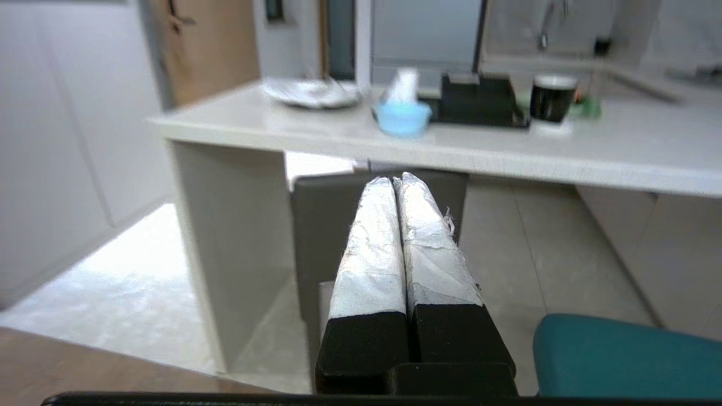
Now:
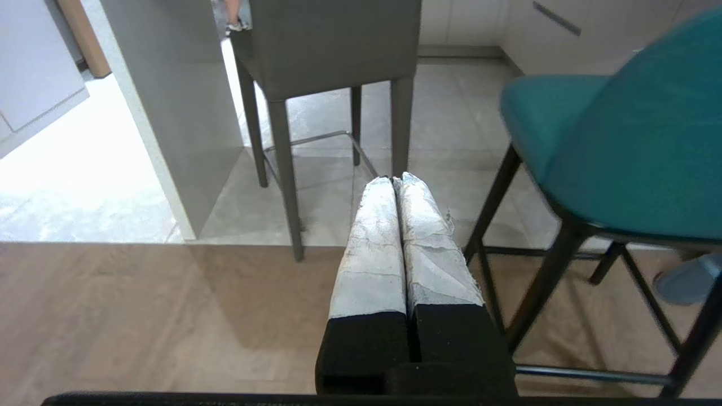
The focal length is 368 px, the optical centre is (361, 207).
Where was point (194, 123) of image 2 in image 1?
[247, 261]
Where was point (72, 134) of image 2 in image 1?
[155, 232]
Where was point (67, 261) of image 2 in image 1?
[110, 375]
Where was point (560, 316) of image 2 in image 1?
out of view
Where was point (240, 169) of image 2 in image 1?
[285, 295]
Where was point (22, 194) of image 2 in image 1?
[99, 291]
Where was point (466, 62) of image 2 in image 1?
[533, 193]
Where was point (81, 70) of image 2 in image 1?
hidden
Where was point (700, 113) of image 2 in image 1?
out of view
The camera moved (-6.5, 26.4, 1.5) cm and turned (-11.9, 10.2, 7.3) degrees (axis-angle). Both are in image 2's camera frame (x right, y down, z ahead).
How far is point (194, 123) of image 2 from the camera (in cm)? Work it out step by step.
Same point in image 1: (247, 261)
Lens distortion: small
Without the rotation = (247, 261) rotated by (11.9, -10.2, -7.3) degrees = (176, 205)
Parallax in y = 205 - 123 = 82 px
Pixels from centre = 205 - 207 = -2 px
Depth = (focal length * move down - pixels from centre * move ahead) / parallax = (368 * 26.4 - (-2) * 1.5) / 82 = (9715.2 - (-3)) / 82 = 9718.2 / 82 = 118.5 cm
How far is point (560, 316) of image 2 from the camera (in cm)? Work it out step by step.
Same point in image 1: out of view, so can't triangulate
Depth ≈ 99.9 cm
